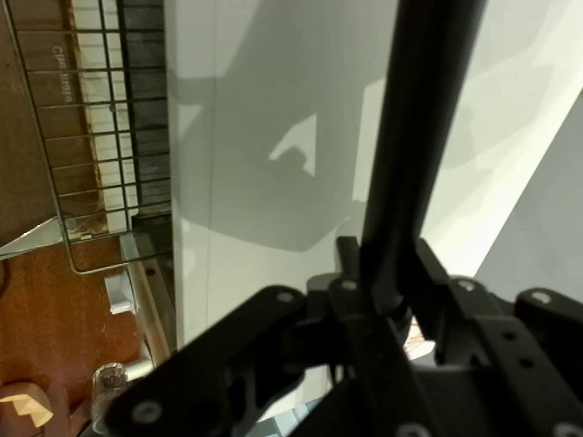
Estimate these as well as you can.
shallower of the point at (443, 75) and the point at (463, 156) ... point at (443, 75)
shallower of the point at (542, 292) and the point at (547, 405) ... point at (547, 405)
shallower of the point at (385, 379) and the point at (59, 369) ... point at (385, 379)
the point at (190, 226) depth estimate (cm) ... 17.2
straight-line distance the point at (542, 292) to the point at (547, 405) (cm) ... 5.3
